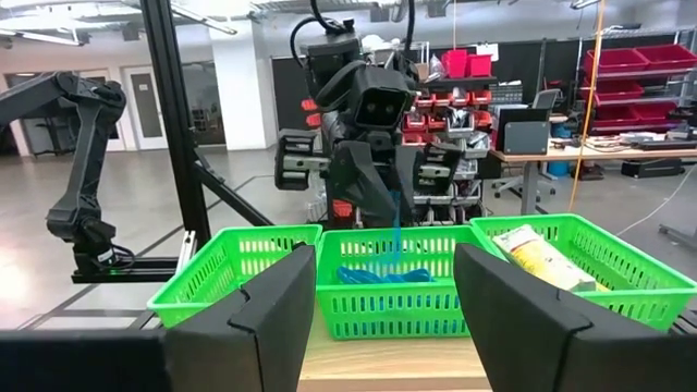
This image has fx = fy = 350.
end effector lateral offset to the green tray at 243,249 = left by 0.128 m
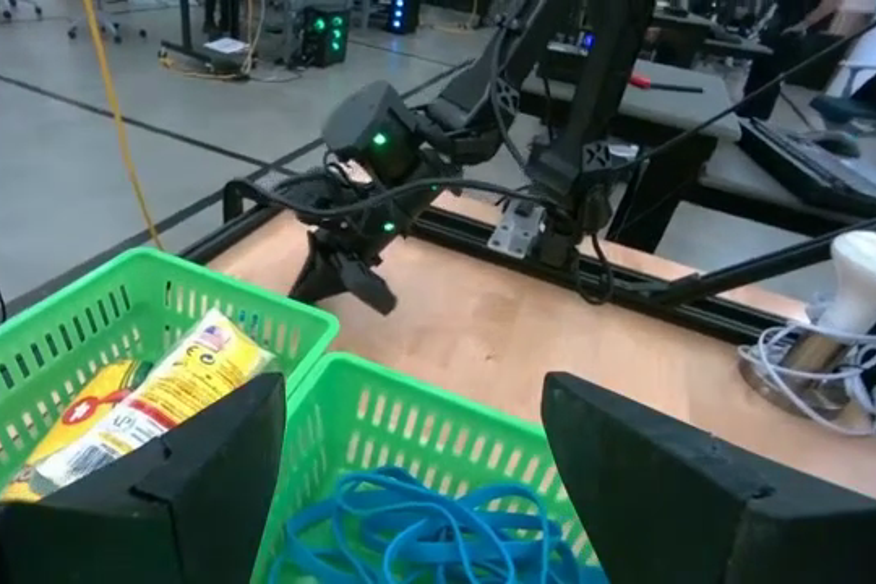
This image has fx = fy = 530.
end effector lateral offset to the yellow packet at 122,375 = left by 0.116 m
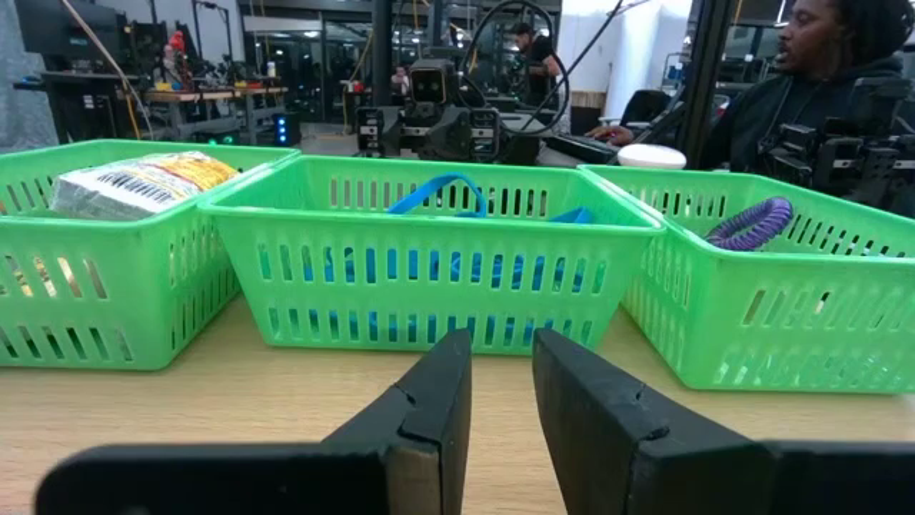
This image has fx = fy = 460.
end effector lateral offset to the green tray at 116,319 = left by 0.120 m
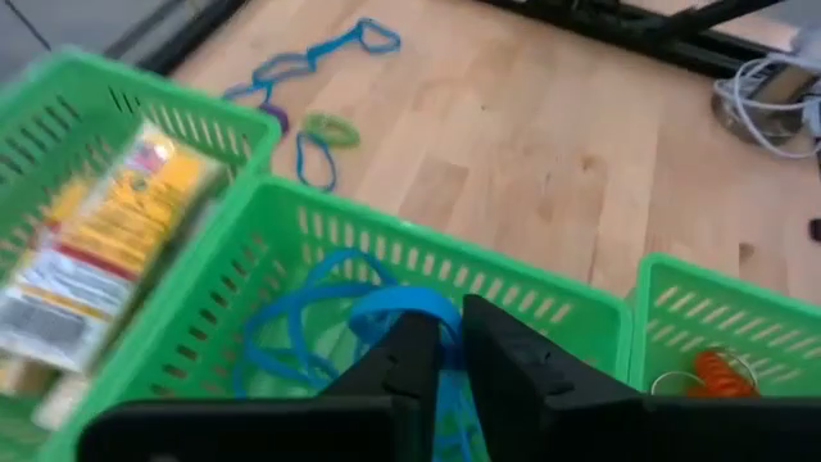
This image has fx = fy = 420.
end effector lateral offset to the green tray at 75,107 = left by 0.171 m
